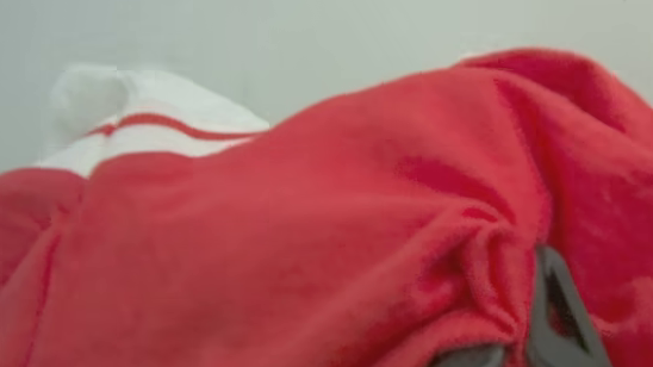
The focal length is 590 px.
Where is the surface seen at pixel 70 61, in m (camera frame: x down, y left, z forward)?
(-0.090, 0.183, 0.494)

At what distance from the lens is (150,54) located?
0.52 m

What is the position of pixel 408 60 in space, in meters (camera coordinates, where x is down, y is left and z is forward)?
(-0.137, -0.088, 0.651)

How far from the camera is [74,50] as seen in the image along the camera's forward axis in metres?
0.49

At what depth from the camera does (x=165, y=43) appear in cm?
52.1

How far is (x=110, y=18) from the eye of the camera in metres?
0.49

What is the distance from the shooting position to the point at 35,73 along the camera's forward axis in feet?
1.59

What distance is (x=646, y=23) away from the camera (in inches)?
33.69

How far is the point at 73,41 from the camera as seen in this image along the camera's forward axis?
19.21 inches

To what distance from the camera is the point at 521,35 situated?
726 mm

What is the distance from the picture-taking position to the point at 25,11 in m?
0.47
